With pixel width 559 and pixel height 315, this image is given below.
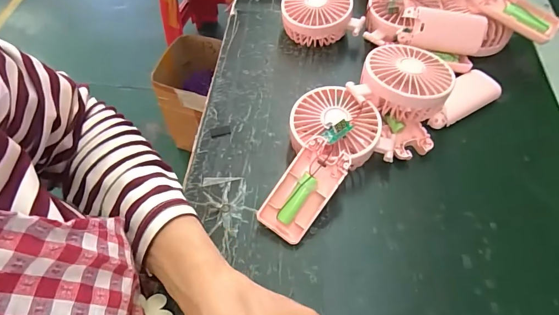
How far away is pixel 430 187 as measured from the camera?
359mm

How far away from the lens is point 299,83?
1.426ft

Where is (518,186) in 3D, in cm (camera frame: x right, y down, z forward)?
(23.4, 2.8, 35.9)

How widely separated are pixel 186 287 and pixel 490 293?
0.254 metres

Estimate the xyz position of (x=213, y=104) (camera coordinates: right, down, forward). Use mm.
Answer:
(-79, -63, 418)

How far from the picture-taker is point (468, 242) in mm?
331

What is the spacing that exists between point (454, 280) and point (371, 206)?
3.62 inches

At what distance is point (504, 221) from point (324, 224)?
0.551 ft

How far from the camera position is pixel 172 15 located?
1.149 metres

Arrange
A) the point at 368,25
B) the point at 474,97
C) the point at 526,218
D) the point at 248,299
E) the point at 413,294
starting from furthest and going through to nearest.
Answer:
the point at 368,25
the point at 474,97
the point at 526,218
the point at 413,294
the point at 248,299

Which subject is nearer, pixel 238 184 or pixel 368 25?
pixel 238 184

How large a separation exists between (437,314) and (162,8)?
1.161 metres

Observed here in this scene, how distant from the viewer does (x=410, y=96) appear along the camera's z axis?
33.9 cm

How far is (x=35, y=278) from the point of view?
165 mm

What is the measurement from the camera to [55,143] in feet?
0.868

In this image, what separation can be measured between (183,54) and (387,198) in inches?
35.32

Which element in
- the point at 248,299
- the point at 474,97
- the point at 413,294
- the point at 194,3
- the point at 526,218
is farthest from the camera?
the point at 194,3

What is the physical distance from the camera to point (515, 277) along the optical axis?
316 millimetres

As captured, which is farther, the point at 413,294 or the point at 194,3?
the point at 194,3

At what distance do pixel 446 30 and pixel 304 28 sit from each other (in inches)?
6.37

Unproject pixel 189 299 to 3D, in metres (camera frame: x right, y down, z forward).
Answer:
(-0.057, 0.089, 0.224)

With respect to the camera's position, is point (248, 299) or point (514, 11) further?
point (514, 11)

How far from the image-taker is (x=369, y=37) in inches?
17.40
